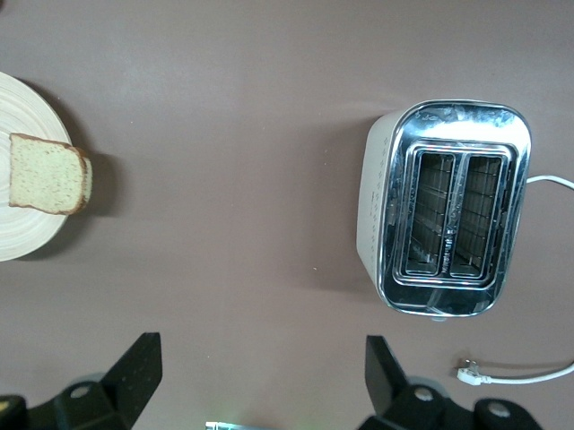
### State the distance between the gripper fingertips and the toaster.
30.3 cm

